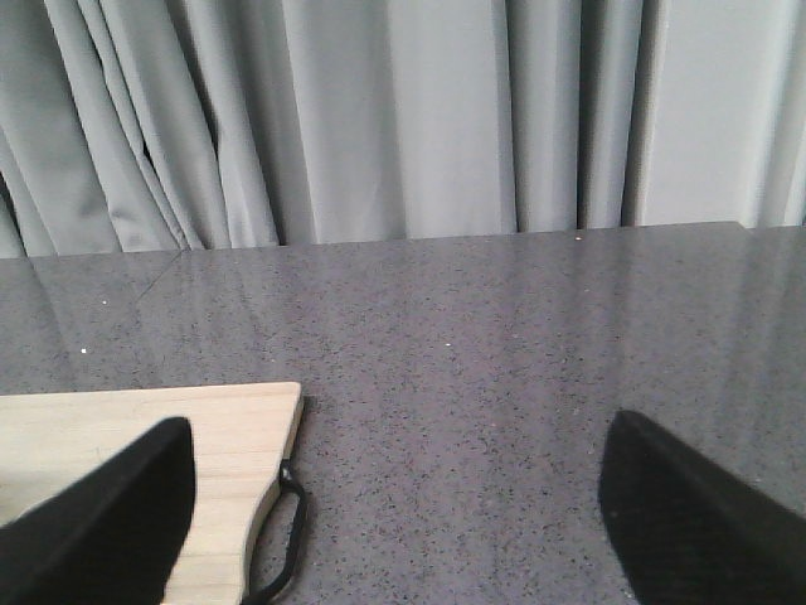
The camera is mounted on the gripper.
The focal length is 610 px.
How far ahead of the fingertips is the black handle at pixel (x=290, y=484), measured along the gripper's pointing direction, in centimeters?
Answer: 22.6 cm
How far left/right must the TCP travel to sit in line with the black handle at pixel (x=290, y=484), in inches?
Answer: Left 2.8 in
